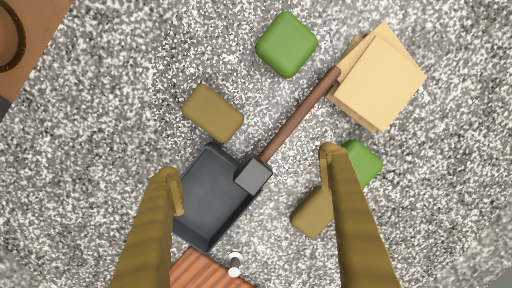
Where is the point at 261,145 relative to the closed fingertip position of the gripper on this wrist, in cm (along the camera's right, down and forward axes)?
(1.8, -2.6, 25.1)

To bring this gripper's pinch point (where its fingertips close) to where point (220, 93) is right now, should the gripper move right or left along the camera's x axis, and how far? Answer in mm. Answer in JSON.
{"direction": "left", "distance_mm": 67}

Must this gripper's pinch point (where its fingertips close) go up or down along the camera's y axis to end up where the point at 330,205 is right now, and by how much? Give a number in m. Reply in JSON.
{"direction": "down", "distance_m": 0.103}

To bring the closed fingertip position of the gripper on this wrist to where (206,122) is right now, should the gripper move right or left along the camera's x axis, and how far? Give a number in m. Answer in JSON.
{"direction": "left", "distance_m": 0.090}

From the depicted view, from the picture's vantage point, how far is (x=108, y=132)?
0.466 metres

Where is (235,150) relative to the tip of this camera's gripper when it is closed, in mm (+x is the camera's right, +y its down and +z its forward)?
(-39, -15, 252)

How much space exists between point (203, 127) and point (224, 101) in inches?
2.57

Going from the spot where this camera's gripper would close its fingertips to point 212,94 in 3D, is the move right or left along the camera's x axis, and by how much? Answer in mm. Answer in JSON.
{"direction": "left", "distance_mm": 77}

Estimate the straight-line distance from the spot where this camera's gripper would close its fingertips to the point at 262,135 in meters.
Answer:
0.252

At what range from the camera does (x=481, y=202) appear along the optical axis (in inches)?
20.89

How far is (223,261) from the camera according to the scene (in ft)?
1.776

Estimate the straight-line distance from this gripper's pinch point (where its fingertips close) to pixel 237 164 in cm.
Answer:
23.0

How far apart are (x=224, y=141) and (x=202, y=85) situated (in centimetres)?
11.5

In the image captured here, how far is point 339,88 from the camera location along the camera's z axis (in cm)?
41.6

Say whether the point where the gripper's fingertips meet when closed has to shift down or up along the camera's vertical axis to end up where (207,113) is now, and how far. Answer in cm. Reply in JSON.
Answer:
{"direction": "up", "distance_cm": 8.8}

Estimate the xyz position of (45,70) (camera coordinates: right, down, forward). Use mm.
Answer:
(-416, -145, 437)

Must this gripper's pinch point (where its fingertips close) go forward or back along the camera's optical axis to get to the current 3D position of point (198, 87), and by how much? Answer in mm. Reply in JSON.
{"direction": "forward", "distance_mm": 186}

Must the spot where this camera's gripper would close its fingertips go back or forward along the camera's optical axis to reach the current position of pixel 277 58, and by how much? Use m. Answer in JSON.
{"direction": "forward", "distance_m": 0.172}

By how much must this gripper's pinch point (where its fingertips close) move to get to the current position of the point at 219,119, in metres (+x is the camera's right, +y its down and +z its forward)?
(-0.065, -0.077, 0.197)

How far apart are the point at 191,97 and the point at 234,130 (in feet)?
0.336
